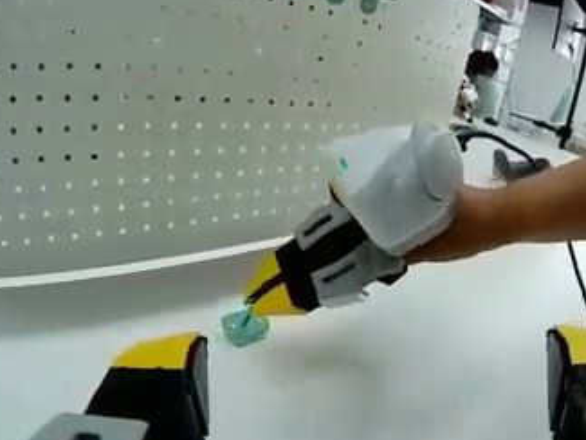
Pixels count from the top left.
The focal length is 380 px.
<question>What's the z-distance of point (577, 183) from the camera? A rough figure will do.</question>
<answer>about 8 in</answer>
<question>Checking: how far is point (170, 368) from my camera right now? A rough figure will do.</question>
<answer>about 4 in</answer>
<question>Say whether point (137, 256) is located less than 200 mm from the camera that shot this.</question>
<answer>nope</answer>
